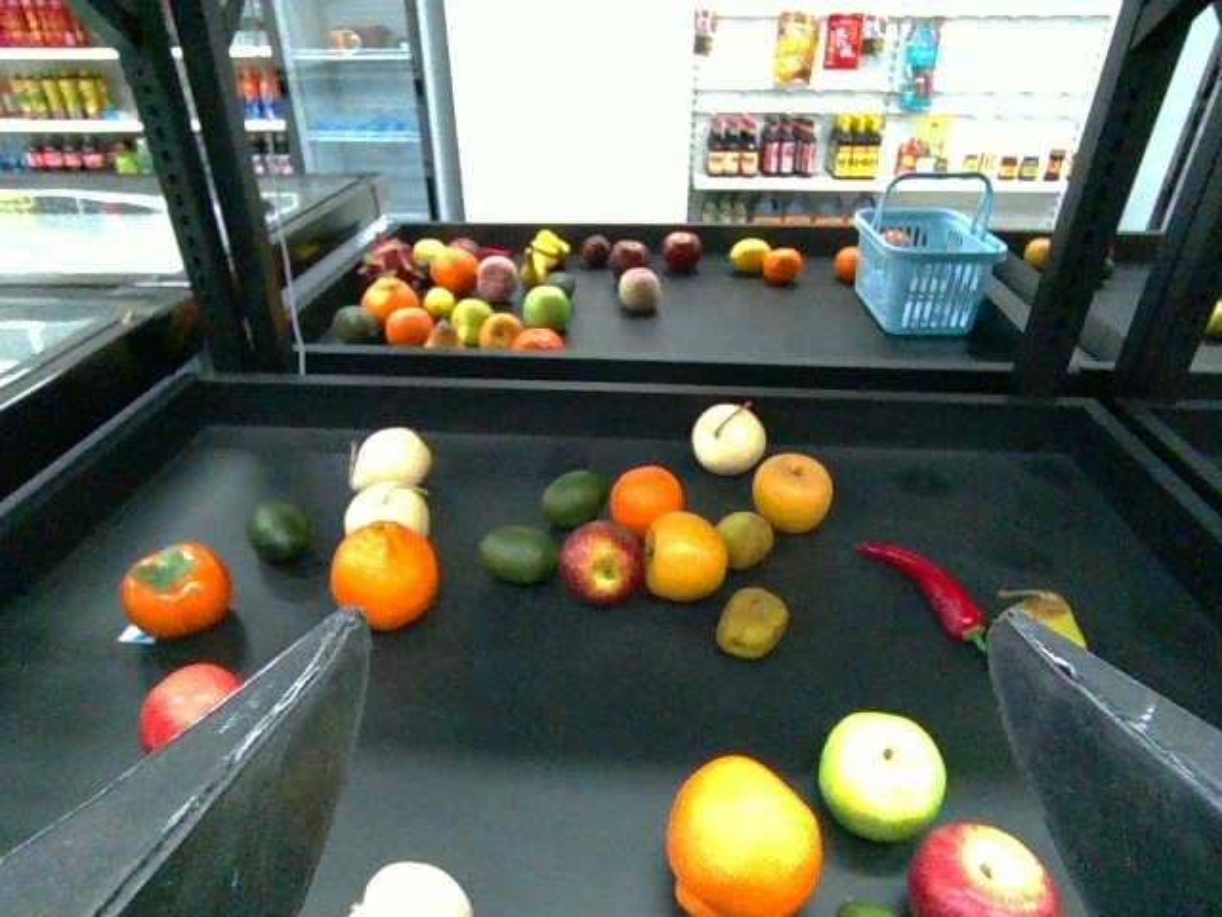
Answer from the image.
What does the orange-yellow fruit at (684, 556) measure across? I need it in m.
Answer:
0.080m.
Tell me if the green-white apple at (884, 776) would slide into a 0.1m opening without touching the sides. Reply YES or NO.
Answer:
YES.
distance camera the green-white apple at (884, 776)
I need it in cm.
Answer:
51.3cm.
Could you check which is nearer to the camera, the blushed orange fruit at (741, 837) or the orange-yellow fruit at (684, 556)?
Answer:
The blushed orange fruit.
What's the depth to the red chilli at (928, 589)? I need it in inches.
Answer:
29.9in.
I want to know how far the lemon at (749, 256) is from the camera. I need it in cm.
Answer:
201.4cm.
